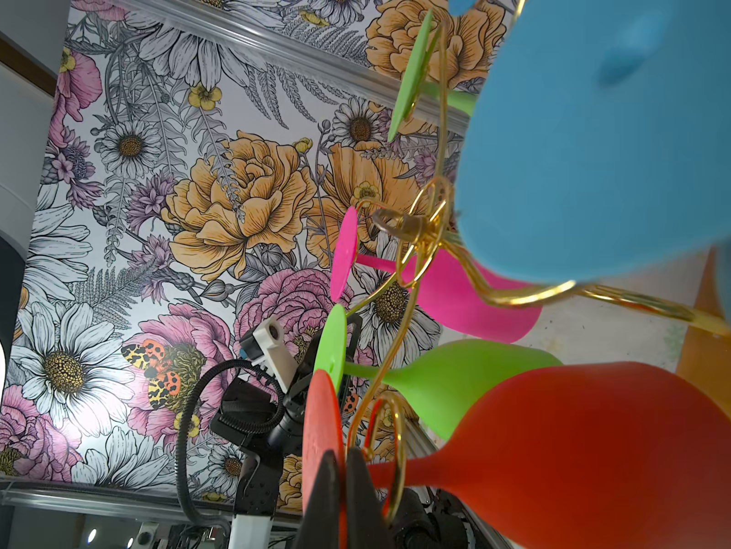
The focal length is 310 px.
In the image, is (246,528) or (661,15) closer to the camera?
(661,15)

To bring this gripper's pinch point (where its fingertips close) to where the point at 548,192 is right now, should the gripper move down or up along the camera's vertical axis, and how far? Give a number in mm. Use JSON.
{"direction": "up", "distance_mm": 68}

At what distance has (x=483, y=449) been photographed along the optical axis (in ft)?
0.400

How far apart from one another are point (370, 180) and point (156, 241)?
1.684ft

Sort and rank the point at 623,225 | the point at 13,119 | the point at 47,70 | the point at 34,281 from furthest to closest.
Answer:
the point at 47,70 > the point at 13,119 > the point at 34,281 > the point at 623,225

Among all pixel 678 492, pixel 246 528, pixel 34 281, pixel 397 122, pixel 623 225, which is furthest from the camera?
pixel 34 281

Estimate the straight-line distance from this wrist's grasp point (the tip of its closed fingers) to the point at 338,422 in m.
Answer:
0.012

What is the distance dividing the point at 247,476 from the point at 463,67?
783 mm

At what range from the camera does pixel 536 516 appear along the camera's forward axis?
111 mm

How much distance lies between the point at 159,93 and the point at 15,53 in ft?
5.330

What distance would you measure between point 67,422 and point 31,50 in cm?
191.3

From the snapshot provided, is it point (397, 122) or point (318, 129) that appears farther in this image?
point (318, 129)

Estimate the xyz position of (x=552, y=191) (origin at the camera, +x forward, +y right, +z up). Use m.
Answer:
(0.053, 0.030, 0.012)

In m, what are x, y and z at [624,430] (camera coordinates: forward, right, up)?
(0.123, 0.099, -0.056)

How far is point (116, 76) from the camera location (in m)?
0.633

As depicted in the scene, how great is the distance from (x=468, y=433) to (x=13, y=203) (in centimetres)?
241.8

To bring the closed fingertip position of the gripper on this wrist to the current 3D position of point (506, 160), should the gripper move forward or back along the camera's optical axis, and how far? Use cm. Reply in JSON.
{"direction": "back", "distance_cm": 2.4}

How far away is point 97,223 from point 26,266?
0.542 ft

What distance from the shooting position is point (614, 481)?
0.113 metres

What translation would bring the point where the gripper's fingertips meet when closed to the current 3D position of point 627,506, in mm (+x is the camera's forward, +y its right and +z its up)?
(20, 100, -21)

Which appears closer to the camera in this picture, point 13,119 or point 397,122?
point 397,122

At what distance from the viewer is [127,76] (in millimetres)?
638

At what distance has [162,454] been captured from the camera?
67.8cm

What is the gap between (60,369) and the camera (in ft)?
2.038

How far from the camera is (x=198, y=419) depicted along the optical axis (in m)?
0.696

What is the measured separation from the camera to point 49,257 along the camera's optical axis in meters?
0.610

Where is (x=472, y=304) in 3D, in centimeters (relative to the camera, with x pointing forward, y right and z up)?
(25.4, 8.5, -2.4)
